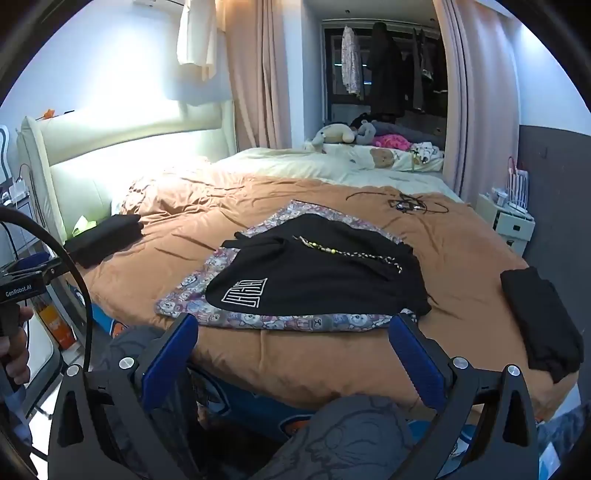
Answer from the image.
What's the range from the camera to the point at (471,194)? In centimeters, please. 140.2 centimeters.
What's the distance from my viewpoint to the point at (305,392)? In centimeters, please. 24.4 centimeters.
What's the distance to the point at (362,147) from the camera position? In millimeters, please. 1362 millimeters.
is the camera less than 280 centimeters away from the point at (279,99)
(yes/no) Yes.
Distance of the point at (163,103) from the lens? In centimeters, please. 107.4 centimeters.
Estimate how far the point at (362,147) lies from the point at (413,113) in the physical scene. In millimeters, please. 964 millimeters.
